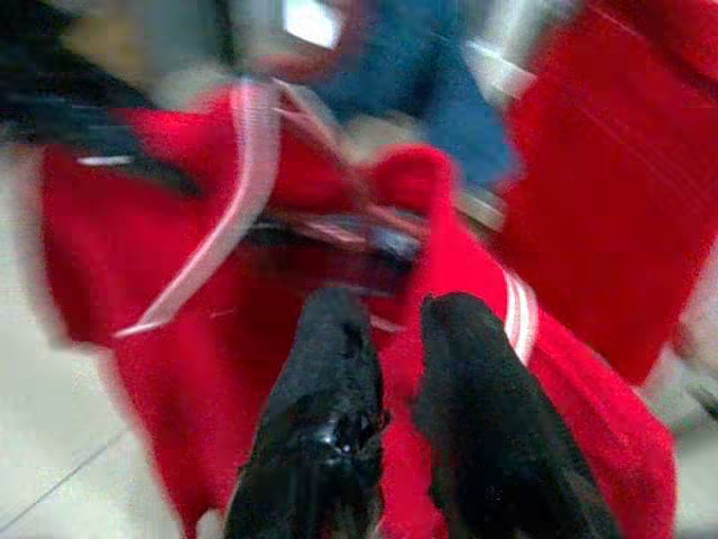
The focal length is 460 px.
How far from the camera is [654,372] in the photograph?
47.5 centimetres

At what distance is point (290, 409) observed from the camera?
62mm

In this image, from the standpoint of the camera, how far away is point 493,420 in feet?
0.200

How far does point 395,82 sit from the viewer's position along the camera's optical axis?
0.577 metres

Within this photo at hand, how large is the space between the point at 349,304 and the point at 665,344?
0.496 meters

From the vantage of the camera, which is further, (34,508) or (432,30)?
(34,508)

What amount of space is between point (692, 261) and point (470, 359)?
0.463m

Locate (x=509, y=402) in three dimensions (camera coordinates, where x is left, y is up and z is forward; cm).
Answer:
(-2.2, -1.9, 6.2)

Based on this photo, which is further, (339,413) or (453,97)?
(453,97)

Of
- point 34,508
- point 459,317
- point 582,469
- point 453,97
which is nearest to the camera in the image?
point 582,469

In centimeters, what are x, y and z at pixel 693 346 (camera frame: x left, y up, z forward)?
(-35.1, -8.2, 45.8)

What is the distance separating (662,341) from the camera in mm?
460

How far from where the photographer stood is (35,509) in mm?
767

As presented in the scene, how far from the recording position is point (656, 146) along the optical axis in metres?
0.448

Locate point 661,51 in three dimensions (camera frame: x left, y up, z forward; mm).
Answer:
(-303, 212, 438)

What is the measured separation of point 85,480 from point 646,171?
0.972 metres

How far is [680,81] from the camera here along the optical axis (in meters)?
0.419

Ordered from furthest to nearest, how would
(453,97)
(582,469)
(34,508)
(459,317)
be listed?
1. (34,508)
2. (453,97)
3. (459,317)
4. (582,469)

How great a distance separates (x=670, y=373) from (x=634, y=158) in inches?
9.38

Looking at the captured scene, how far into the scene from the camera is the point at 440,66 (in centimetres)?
49.4

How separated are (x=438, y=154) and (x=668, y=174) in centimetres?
37.7

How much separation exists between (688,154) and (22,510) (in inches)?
42.10
